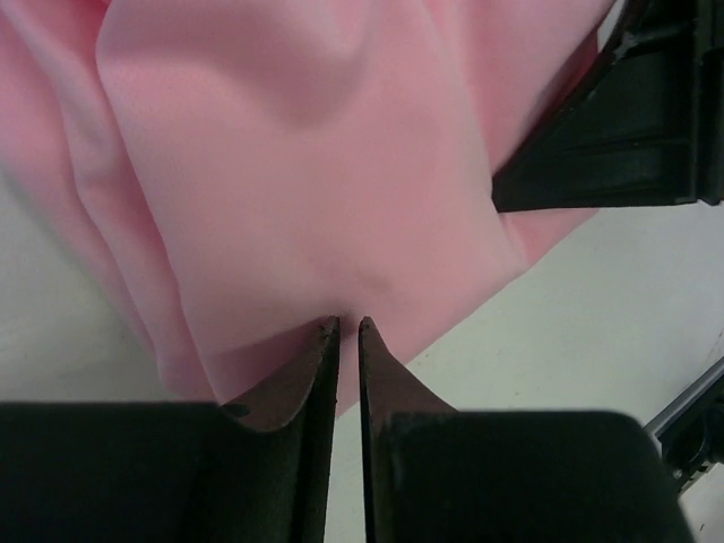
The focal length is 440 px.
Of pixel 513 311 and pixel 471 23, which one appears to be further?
pixel 513 311

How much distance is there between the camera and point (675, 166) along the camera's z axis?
168mm

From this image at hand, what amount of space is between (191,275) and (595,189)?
0.535 ft

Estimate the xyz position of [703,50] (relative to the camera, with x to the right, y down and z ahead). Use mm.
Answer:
(113, -76, 148)

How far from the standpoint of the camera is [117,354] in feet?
0.469

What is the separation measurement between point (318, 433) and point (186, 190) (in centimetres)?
7.6

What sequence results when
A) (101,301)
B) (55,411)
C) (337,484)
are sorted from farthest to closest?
(337,484), (101,301), (55,411)

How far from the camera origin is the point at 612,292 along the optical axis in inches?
12.27

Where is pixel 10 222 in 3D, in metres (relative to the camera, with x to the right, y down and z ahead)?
(-0.100, -0.015, 0.122)

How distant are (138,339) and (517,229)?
170mm

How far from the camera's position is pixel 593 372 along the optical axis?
0.317 m

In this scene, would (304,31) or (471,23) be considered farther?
(471,23)

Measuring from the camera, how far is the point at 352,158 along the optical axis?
0.499 feet

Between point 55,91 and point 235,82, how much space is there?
0.149 ft

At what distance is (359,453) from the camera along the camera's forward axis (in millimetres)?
207

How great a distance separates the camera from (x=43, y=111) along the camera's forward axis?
0.115 meters

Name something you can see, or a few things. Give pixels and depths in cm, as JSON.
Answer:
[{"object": "t-shirt", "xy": [318, 192], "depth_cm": 14.7}]

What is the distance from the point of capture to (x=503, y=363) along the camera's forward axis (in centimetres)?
25.7
